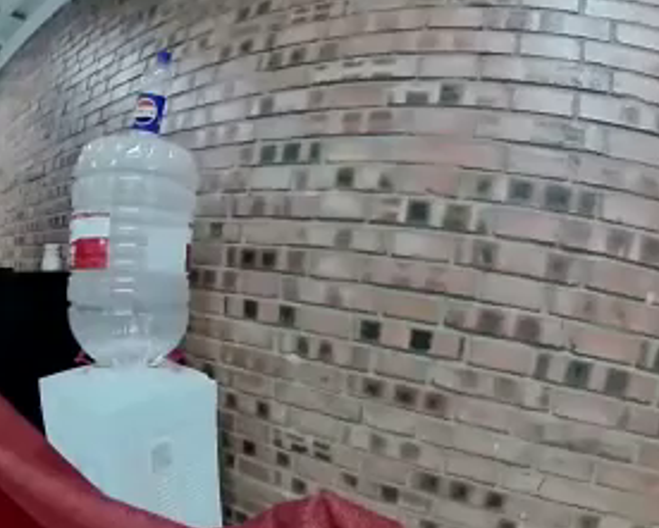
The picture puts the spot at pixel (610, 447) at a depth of 0.473 meters.
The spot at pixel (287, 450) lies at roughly 0.814 meters from the camera.
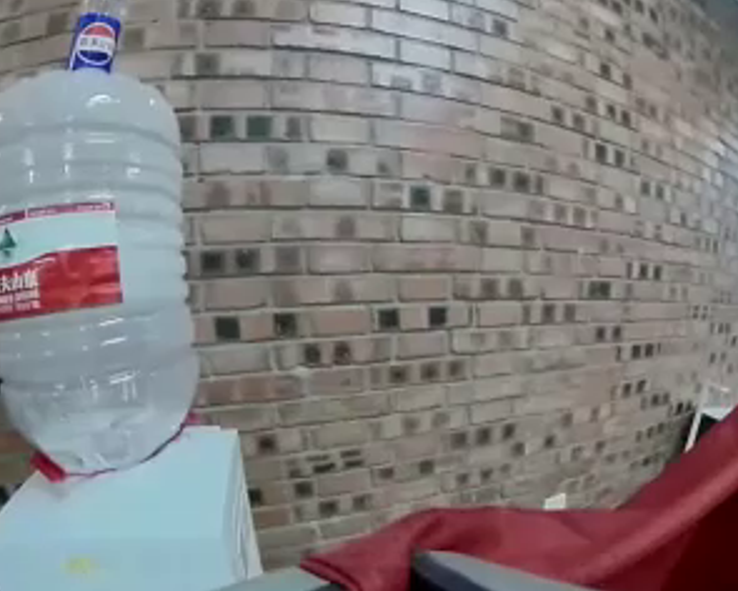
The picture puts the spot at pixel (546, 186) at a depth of 0.851 meters.
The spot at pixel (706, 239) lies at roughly 1.065 meters from the camera.
